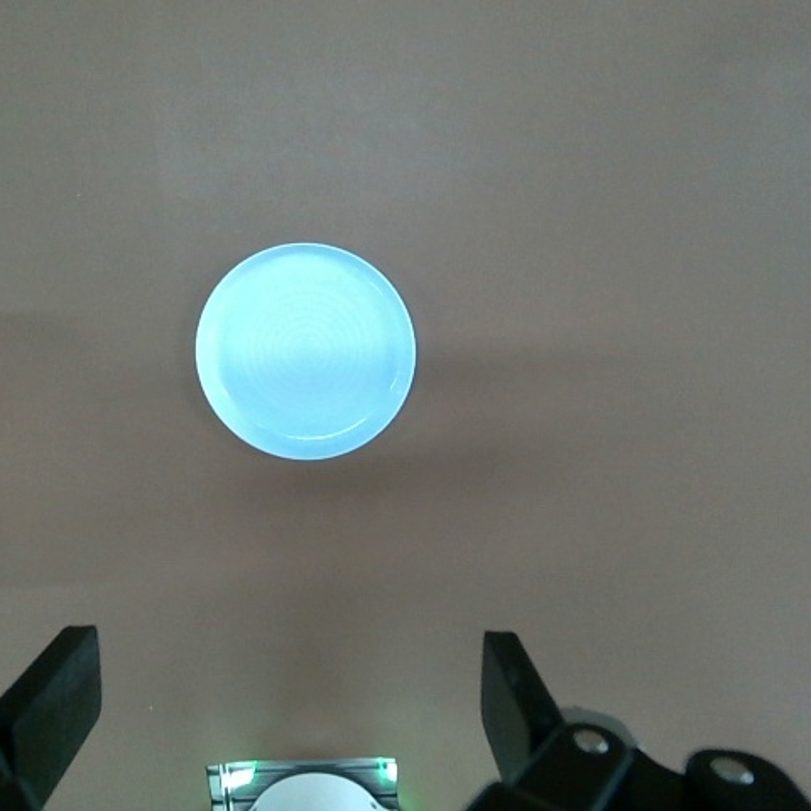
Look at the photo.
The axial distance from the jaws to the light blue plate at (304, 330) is 40.7 cm.
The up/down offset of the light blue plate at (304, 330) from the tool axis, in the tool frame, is 8.0 cm up.
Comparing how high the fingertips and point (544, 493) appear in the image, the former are lower.
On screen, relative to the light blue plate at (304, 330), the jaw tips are lower.
